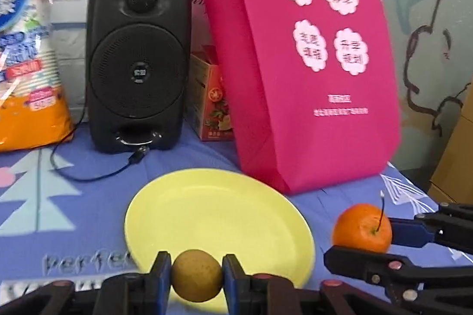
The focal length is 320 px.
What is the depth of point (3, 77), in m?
0.338
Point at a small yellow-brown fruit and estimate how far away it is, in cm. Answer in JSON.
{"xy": [195, 275], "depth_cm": 13.1}
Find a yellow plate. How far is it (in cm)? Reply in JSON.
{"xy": [219, 212], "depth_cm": 34.9}
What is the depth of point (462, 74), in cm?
83.0
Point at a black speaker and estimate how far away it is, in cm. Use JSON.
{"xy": [140, 14], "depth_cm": 33.5}
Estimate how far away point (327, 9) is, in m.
0.399
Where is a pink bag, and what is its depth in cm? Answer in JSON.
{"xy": [293, 4], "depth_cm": 37.1}
